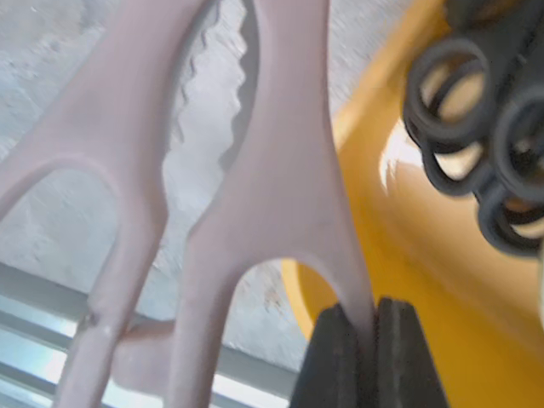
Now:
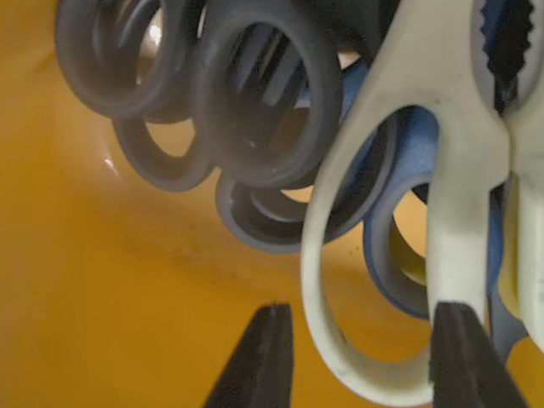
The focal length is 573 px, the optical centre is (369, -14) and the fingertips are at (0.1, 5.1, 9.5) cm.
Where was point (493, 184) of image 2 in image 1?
out of view
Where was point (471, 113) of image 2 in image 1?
out of view
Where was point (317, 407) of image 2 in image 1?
[520, 375]
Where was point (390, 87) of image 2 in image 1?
out of view
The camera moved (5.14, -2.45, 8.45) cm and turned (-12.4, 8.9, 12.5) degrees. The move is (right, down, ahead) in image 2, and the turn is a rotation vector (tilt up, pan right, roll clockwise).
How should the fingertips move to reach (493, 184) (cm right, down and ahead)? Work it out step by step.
Match in image 1: out of view, so can't triangulate
Depth ≈ 10.2 cm
Right of the camera ≈ 2.2 cm
Down from the camera ≈ 3.3 cm
Offset = (right, down, depth) - fingertips = (2.2, 3.3, 10.2) - (0.1, 5.1, 9.5) = (2.1, -1.8, 0.7) cm
If I closed now, would that point be between the fingertips? maybe
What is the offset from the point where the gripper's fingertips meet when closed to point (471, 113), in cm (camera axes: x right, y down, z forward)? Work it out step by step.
Match in image 1: out of view, so can't triangulate
Depth ≈ 9.9 cm
Right of the camera ≈ 1.8 cm
Down from the camera ≈ 2.0 cm
Offset = (right, down, depth) - fingertips = (1.8, 2.0, 9.9) - (0.1, 5.1, 9.5) = (1.7, -3.1, 0.4) cm
If I closed now, would that point be between the fingertips? no
